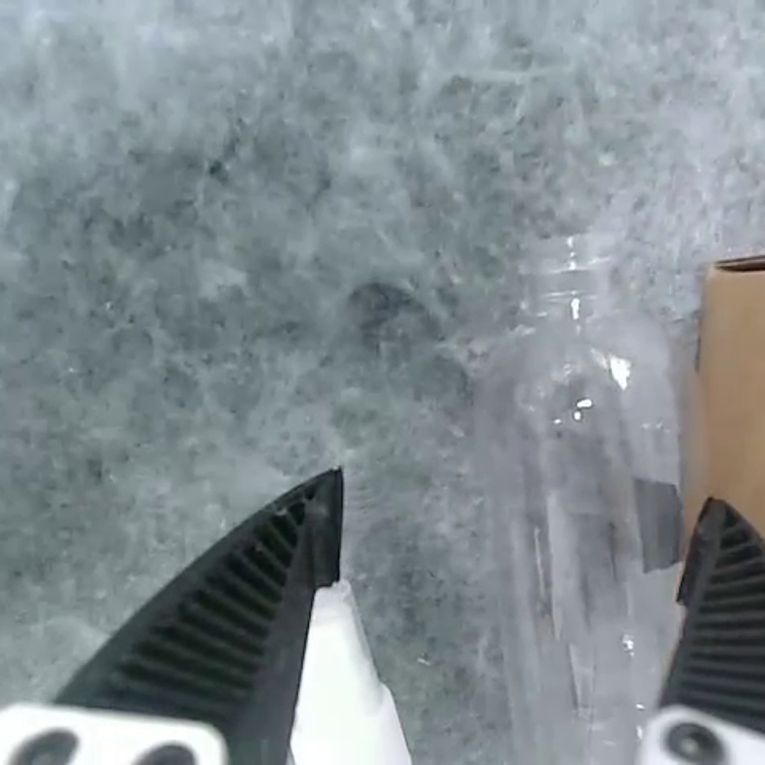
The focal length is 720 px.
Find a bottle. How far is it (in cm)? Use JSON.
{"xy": [576, 413], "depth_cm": 15.6}
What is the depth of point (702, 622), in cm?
9.6
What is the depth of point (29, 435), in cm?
13.5
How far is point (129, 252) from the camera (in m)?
0.134
